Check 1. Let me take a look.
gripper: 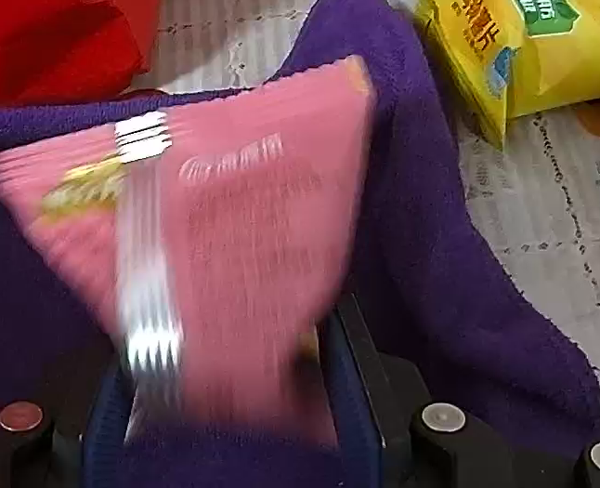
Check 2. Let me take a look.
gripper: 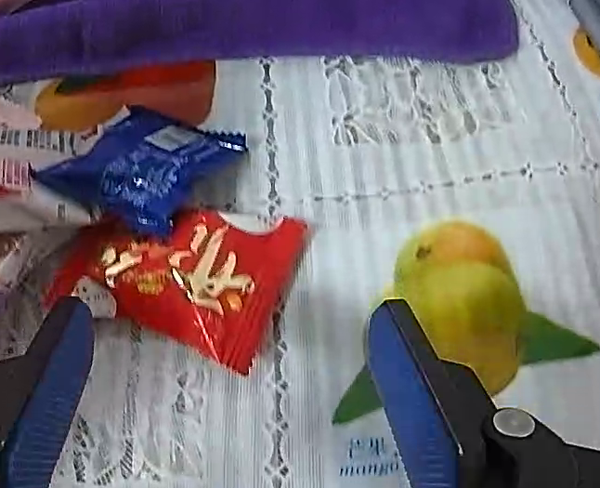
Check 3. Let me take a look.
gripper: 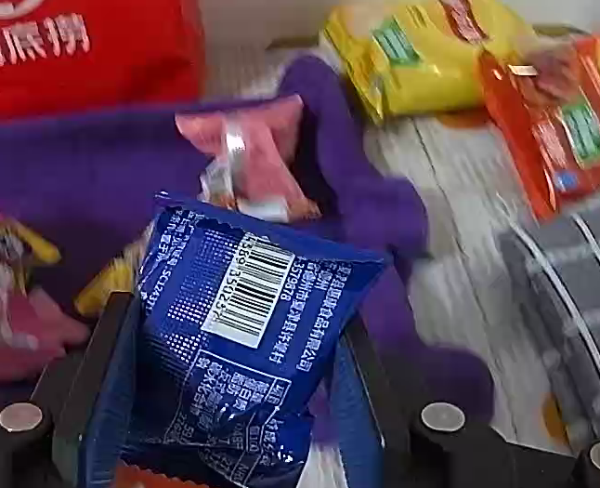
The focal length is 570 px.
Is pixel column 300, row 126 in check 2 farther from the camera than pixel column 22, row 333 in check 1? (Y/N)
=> Y
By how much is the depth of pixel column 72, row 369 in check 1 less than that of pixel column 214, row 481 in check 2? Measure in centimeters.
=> 7.1cm
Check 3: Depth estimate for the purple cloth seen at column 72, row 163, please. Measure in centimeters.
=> about 37.1cm
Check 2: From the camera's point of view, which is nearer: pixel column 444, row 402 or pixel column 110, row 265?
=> pixel column 444, row 402
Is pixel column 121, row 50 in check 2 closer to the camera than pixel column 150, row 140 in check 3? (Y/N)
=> Y
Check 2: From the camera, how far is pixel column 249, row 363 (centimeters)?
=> about 17.1cm
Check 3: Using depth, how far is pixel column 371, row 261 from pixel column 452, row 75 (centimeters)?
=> about 31.6cm
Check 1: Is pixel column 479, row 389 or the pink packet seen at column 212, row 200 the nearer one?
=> the pink packet seen at column 212, row 200
